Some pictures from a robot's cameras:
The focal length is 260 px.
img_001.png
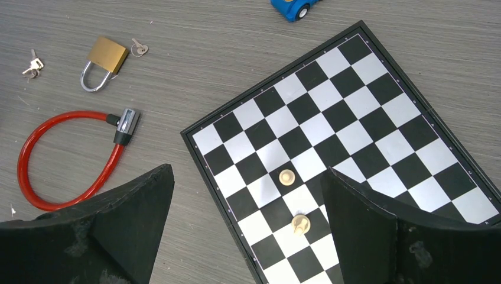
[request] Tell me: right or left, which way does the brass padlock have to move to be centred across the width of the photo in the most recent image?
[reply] right
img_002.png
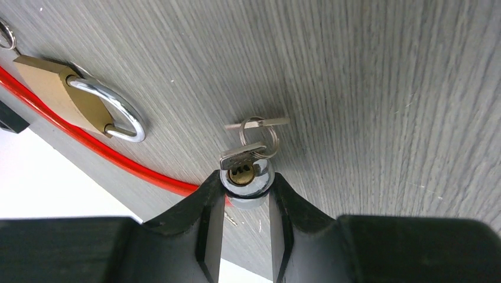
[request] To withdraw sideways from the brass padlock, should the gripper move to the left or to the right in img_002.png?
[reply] right
